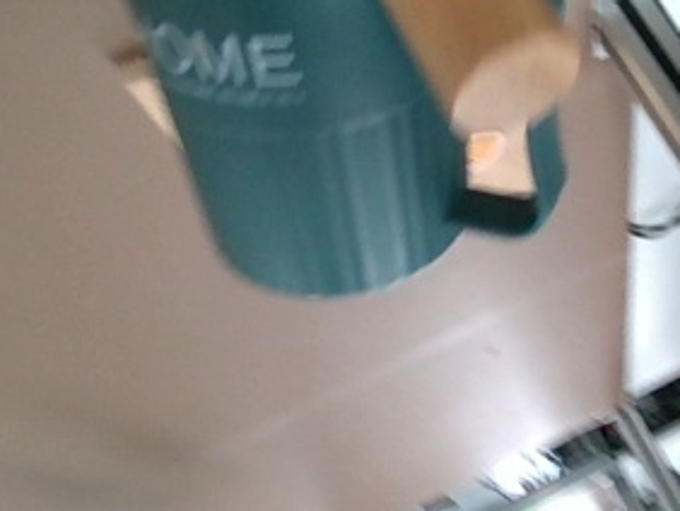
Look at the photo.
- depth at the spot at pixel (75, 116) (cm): 55.8
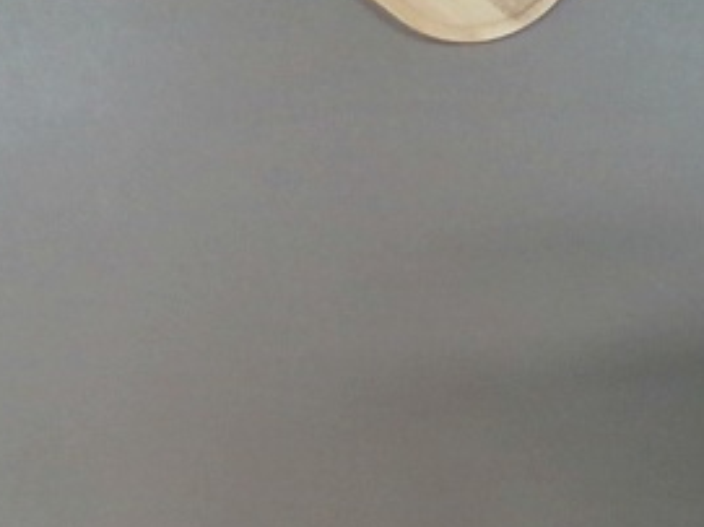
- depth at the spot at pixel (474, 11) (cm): 60.8
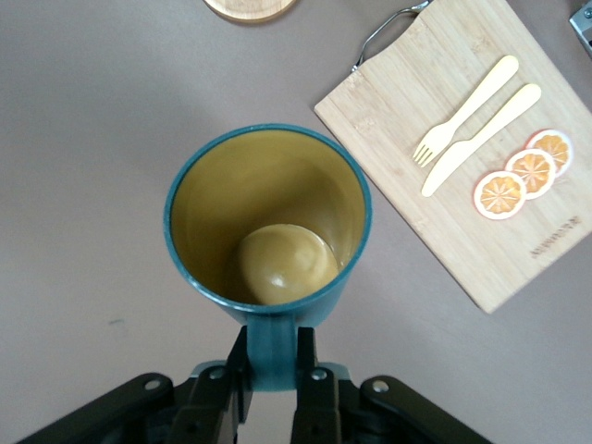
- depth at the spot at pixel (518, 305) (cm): 45.6
